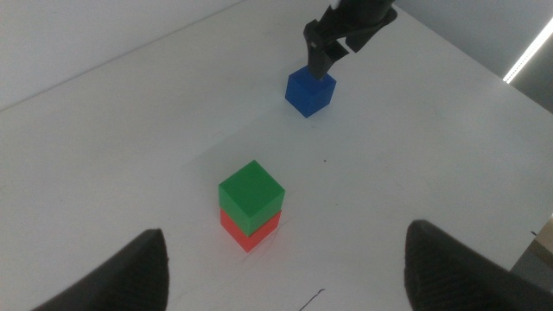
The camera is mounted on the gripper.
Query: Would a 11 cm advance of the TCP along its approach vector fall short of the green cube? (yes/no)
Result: yes
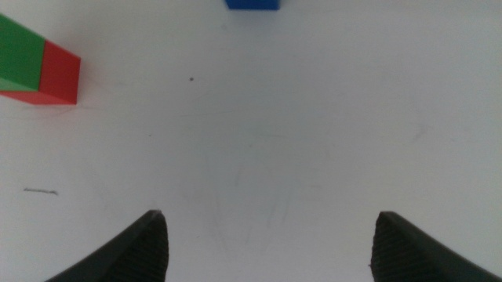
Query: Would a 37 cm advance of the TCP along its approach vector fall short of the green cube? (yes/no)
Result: no
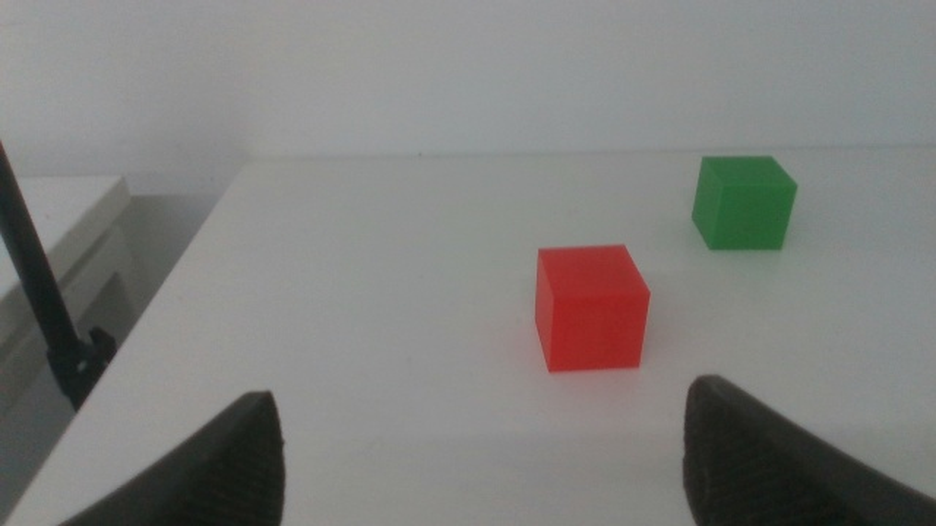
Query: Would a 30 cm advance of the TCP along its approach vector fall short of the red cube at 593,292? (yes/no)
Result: no
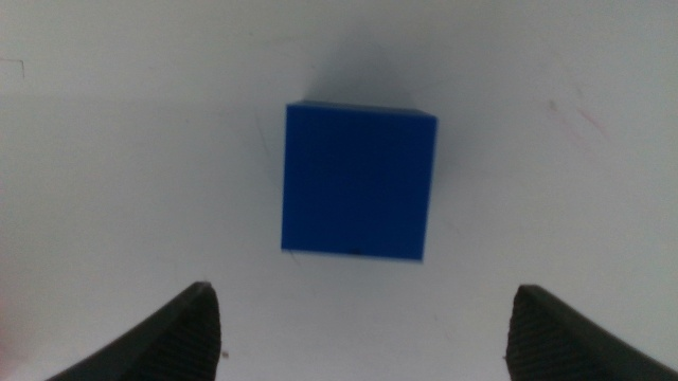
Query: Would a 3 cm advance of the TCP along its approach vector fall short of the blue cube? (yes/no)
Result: yes
